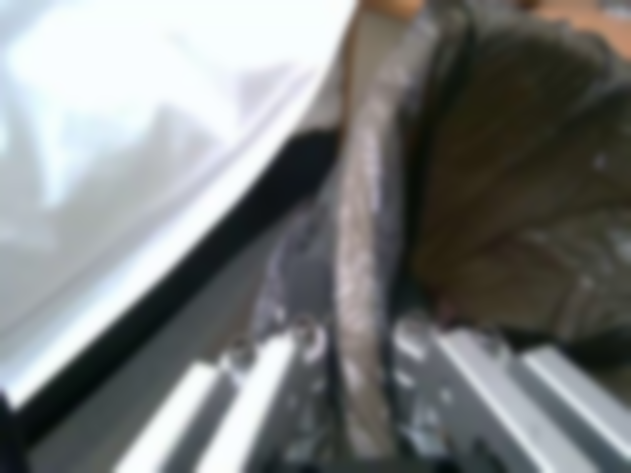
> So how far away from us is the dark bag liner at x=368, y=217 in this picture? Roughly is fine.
11 centimetres
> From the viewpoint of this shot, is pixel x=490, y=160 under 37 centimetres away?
Yes
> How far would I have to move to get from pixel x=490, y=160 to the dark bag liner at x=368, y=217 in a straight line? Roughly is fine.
11 centimetres
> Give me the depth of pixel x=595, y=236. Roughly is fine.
19 centimetres
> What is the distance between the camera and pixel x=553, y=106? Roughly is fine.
17 centimetres
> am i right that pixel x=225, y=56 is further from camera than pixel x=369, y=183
Yes
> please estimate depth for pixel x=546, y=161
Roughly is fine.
18 centimetres
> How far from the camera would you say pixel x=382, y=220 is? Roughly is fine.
11 centimetres
